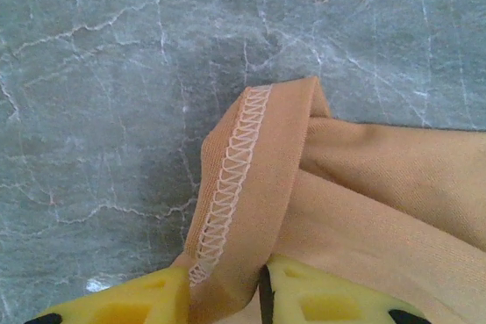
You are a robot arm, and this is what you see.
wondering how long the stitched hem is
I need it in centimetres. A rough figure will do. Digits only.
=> 5
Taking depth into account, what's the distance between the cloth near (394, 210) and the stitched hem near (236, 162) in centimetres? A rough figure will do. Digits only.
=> 5
